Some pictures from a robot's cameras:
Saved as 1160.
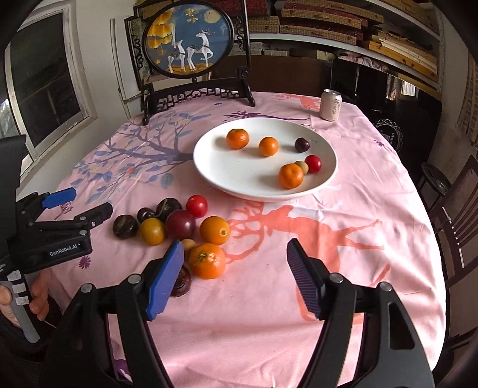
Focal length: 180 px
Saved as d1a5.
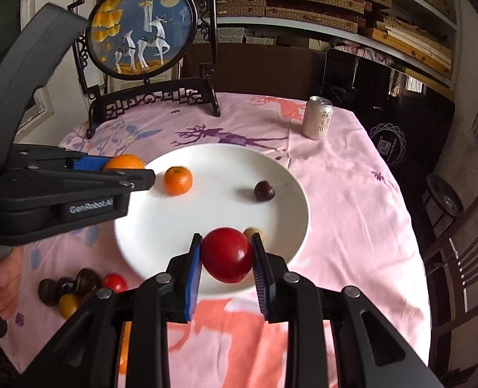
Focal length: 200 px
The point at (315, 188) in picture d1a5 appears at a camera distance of 32 cm.
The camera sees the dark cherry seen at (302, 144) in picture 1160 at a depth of 33 cm.
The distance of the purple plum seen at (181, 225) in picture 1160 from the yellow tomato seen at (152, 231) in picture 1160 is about 4 cm.
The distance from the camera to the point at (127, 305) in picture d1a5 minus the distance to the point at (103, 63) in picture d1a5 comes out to -31 cm.
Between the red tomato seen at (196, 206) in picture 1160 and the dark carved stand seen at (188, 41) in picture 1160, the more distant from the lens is the dark carved stand.
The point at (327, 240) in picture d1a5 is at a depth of 25 cm.
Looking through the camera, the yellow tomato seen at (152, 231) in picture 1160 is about 21 cm away.
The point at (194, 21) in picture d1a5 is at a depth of 38 cm.
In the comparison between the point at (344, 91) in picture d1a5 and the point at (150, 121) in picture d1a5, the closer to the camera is the point at (150, 121) in picture d1a5.
